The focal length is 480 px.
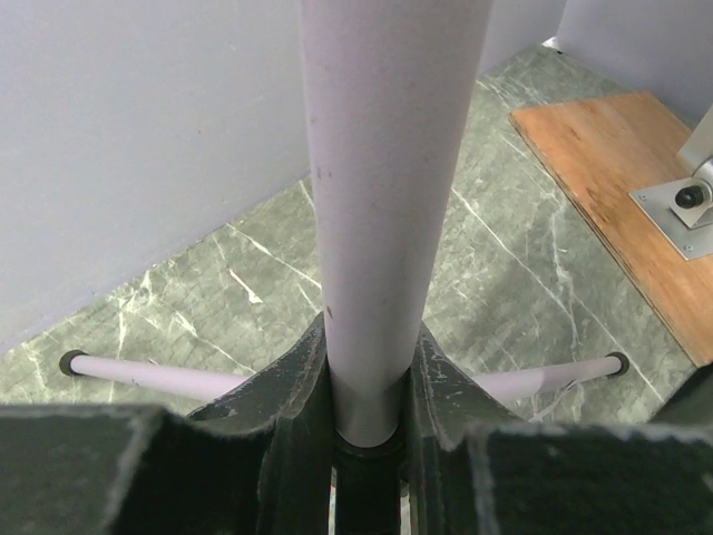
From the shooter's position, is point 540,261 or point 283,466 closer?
point 283,466

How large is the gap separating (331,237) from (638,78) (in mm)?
787

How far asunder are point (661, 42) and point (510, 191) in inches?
14.05

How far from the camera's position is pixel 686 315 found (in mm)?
418

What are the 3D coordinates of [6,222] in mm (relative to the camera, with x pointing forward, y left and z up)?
(352, 242, 31)

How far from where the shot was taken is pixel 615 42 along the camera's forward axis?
2.246 ft

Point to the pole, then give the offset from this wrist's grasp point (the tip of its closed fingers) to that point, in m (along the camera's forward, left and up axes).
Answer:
[389, 223], offset (-0.079, 0.002, 0.025)

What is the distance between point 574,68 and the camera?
27.13 inches

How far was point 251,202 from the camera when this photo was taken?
0.50 meters

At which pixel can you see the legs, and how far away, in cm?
[149,376], 38.1 cm

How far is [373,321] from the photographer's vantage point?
88 millimetres

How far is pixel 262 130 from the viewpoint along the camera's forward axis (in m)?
0.46

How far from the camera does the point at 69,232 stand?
0.39 metres

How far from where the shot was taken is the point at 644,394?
38.4cm

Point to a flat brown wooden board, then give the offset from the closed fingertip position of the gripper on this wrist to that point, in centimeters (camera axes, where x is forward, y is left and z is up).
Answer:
(628, 236), offset (32.5, -27.6, 5.0)

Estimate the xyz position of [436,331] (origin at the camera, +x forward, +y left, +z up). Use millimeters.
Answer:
(419, -71, -56)

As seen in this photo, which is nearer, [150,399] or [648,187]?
[150,399]

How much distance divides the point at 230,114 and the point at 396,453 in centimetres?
37.2

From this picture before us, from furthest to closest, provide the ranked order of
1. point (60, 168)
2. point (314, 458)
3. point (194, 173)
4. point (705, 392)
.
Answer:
point (194, 173), point (60, 168), point (705, 392), point (314, 458)

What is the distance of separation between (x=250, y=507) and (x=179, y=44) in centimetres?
37.4

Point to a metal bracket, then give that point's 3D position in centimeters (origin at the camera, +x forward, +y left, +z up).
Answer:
(701,201), at (45.2, -34.7, 6.7)
